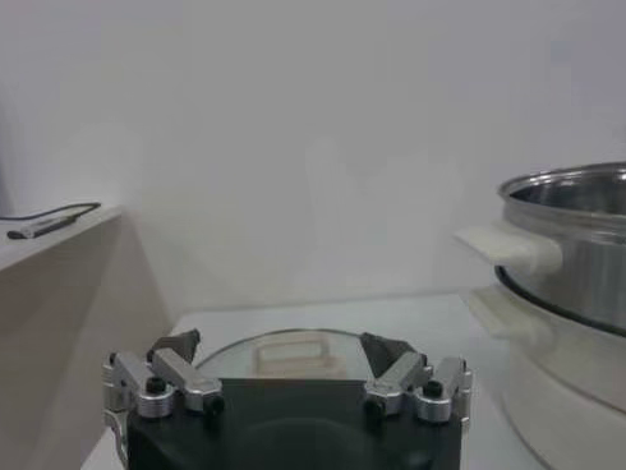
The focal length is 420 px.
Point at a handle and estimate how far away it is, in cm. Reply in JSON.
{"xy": [518, 250], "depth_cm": 28.9}
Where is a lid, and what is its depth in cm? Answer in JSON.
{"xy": [274, 364], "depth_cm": 46.7}
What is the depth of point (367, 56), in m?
0.627
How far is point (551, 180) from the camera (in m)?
0.419
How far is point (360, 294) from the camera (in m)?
0.706
